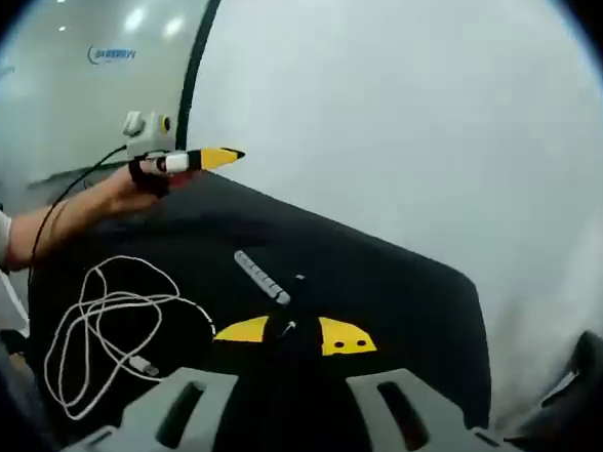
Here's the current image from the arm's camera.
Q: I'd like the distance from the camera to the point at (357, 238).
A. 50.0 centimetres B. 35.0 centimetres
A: A. 50.0 centimetres
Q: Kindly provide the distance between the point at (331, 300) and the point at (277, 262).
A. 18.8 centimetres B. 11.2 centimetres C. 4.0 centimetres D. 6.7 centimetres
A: B. 11.2 centimetres
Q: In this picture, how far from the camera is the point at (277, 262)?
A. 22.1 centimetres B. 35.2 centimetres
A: B. 35.2 centimetres
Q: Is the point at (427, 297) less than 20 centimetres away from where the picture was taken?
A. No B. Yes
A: A. No
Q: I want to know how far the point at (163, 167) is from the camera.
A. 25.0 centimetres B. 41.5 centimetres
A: A. 25.0 centimetres
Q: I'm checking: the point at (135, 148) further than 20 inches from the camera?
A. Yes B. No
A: B. No
